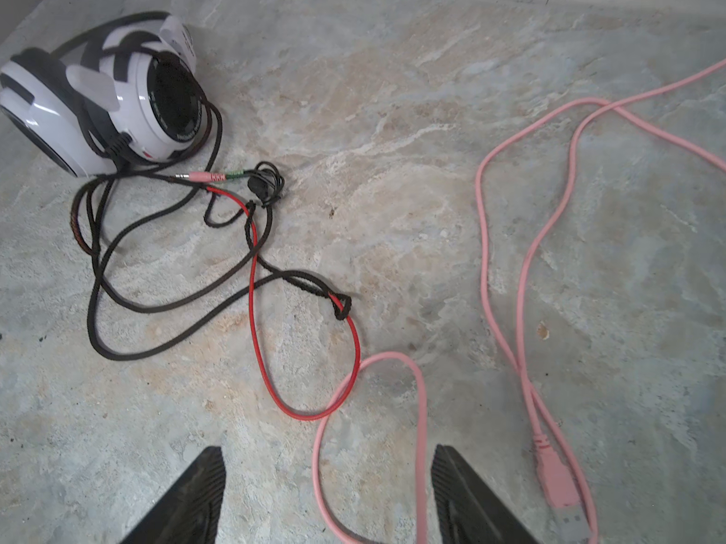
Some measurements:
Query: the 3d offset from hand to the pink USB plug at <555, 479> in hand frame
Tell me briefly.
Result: You'd move 5.3 inches to the right, 3.5 inches down and 2.1 inches forward.
